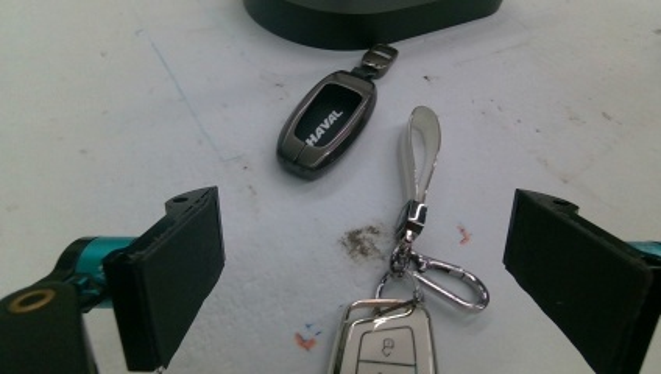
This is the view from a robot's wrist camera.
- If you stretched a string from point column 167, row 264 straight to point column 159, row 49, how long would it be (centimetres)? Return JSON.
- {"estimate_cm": 22.1}
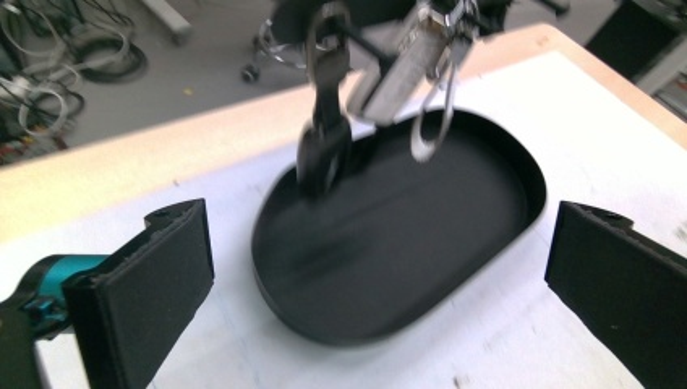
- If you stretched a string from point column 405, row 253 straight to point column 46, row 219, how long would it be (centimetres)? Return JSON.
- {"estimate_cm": 28.7}
